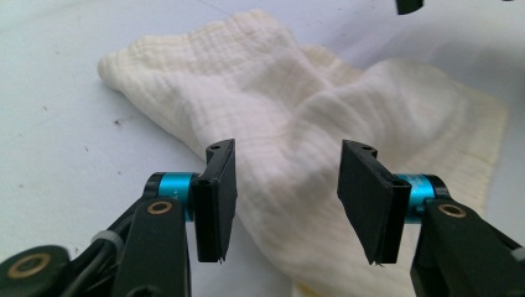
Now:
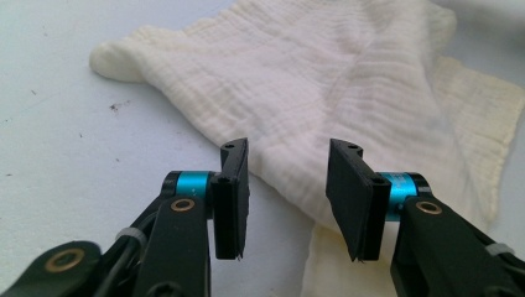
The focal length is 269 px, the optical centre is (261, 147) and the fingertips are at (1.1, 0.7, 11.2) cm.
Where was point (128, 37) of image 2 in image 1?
[126, 51]
